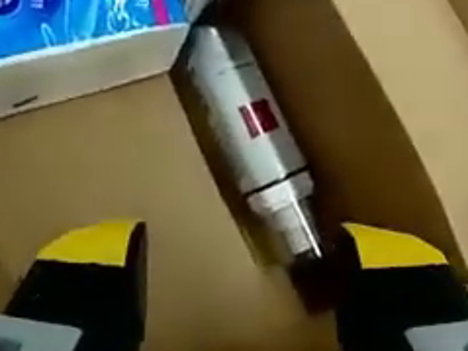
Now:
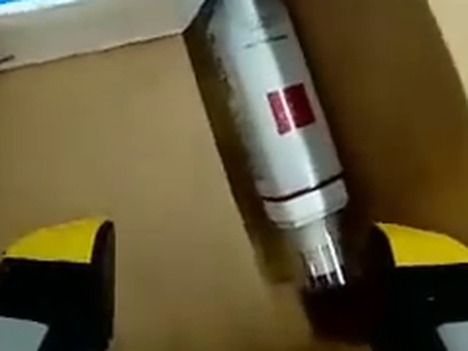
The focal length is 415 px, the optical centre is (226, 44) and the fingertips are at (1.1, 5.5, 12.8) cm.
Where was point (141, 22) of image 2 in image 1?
[137, 63]
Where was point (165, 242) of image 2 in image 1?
[168, 236]
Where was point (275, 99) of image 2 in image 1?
[245, 111]
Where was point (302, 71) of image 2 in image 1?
[264, 89]
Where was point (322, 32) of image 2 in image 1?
[277, 58]
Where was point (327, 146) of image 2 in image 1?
[291, 144]
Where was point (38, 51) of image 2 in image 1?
[56, 92]
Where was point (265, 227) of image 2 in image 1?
[250, 218]
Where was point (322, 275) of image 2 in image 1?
[302, 252]
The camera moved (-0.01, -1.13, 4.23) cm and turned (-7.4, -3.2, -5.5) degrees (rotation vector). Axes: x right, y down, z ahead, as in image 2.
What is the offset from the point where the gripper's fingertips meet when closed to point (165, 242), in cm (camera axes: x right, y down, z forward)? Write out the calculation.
Match in image 1: (168, 236)
Lens distortion: noticeable, but triangulation still works here
Corrected for the turn = (168, 236) rotated by (7.4, 3.2, 5.5) degrees = (179, 168)
Disparity in y = 168 - 242 = -74 px
Pixels from centre = 168 - 44 = 124 px
Depth = (focal length * move down - pixels from centre * move ahead) / disparity = (415 * (-1.13) - 124 * 4.23) / (-74) = (-468.95 - 524.52) / (-74) = -993.47 / (-74) = 13.4 cm
Right of the camera ≈ -2.2 cm
Down from the camera ≈ 7.0 cm
From the fingertips = (right, down, depth) - fingertips = (-2.2, 7.0, 13.4) - (1.1, 5.5, 12.8) = (-3.3, 1.5, 0.6) cm
Would closing now pinch that exact spot? maybe
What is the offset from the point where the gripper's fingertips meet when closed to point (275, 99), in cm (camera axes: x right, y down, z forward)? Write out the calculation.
Match in image 1: (245, 111)
Lens distortion: small
Corrected for the turn = (245, 111) rotated by (7.4, 3.2, 5.5) degrees = (264, 60)
Disparity in y = 60 - 99 = -39 px
Pixels from centre = 60 - 44 = 16 px
Depth = (focal length * move down - pixels from centre * move ahead) / disparity = (415 * (-1.13) - 16 * 4.23) / (-39) = (-468.95 - 67.68) / (-39) = -536.63 / (-39) = 13.8 cm
Right of the camera = (x - centre x) * depth / focal length = (275 - 226) * 13.8 / 415 = 1.6 cm
Down from the camera = (y - centre y) * depth / focal length = (99 - 44) * 13.8 / 415 = 1.8 cm
From the fingertips = (right, down, depth) - fingertips = (1.6, 1.8, 13.8) - (1.1, 5.5, 12.8) = (0.5, -3.7, 1.0) cm
Would closing now pinch that exact spot? no
